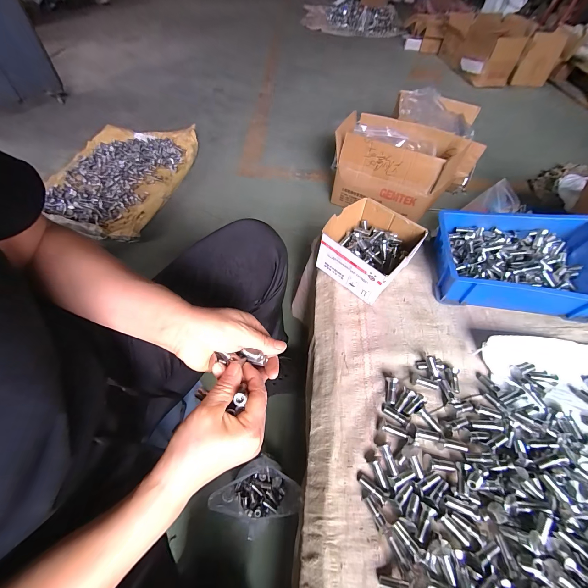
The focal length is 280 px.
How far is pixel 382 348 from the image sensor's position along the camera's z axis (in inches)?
17.05

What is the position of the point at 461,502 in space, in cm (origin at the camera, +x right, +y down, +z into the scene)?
(19.5, 24.2, 32.0)

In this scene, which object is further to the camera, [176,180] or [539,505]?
[176,180]

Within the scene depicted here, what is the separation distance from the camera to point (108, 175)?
1.20 meters

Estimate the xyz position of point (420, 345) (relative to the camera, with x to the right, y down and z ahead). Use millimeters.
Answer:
(203, 83, 441)

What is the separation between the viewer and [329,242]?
0.46m

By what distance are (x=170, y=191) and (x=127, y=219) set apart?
20.3cm

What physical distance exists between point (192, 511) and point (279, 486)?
182mm

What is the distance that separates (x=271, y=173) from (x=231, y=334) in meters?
1.26

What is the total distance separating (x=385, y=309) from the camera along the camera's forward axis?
18.82 inches

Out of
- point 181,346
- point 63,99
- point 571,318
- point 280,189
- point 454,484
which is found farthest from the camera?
point 63,99

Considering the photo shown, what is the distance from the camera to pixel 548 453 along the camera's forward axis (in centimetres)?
34.0

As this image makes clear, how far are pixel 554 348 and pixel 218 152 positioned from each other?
1.55m

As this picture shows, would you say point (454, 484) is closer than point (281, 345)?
No

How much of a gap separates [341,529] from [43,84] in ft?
7.72

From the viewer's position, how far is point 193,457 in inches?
8.76

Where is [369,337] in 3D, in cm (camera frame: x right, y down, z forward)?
(12.2, 7.0, 44.6)

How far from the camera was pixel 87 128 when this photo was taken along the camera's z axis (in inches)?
66.56

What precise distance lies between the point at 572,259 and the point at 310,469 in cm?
58.8

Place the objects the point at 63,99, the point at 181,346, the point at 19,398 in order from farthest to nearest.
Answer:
1. the point at 63,99
2. the point at 181,346
3. the point at 19,398

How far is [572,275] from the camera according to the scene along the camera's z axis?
1.597 ft

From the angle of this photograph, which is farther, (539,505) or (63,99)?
(63,99)

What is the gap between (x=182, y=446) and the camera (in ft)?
0.73
